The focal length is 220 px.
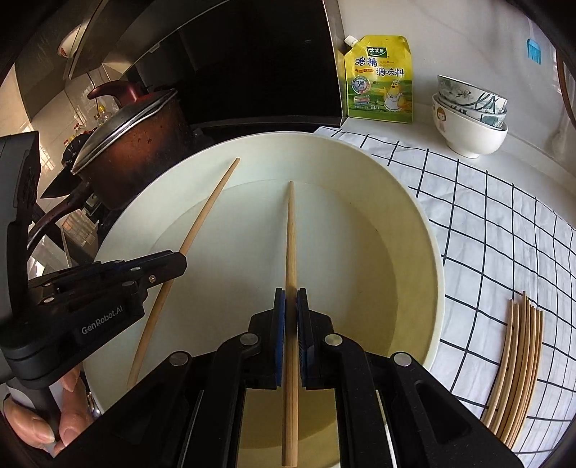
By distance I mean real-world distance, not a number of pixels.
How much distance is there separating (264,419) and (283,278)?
0.358 ft

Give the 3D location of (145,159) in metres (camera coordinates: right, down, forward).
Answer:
(-0.166, -0.100, 0.203)

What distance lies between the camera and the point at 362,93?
12.25 inches

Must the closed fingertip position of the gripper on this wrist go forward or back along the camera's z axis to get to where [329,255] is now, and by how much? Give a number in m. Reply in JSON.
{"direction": "forward", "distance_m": 0.046}

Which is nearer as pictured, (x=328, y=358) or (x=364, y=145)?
(x=328, y=358)

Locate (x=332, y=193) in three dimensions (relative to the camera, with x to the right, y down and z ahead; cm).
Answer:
(4.1, -5.0, 20.6)

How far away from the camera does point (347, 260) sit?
0.169 m

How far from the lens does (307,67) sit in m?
0.279

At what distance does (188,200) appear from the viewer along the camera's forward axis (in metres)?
0.242

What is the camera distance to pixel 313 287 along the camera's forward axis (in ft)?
0.537

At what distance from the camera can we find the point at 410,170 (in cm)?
23.8

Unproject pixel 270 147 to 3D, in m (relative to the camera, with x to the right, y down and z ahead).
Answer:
(-0.019, -0.099, 0.208)

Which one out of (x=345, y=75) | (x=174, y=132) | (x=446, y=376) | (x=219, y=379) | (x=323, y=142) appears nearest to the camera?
(x=219, y=379)

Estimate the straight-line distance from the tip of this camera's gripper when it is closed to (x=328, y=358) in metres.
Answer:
0.059

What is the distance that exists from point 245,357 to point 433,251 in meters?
0.101

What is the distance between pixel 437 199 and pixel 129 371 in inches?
14.36

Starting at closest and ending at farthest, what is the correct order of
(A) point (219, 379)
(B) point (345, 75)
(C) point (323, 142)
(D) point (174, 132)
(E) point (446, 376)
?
1. (A) point (219, 379)
2. (E) point (446, 376)
3. (C) point (323, 142)
4. (D) point (174, 132)
5. (B) point (345, 75)

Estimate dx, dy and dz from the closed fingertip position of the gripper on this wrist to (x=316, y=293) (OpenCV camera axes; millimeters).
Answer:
(19, -1, 31)

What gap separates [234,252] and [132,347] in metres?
0.143

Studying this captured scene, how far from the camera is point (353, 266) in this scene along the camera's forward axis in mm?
164

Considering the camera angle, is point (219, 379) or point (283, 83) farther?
point (283, 83)

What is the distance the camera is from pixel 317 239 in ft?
0.608

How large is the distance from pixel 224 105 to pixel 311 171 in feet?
1.225

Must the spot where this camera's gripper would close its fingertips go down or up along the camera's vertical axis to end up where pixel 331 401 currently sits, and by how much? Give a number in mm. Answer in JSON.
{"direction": "down", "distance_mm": 64}

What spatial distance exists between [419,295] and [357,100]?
37.3 centimetres

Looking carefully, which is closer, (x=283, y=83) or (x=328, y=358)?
(x=328, y=358)

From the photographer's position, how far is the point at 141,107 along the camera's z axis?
0.176 meters
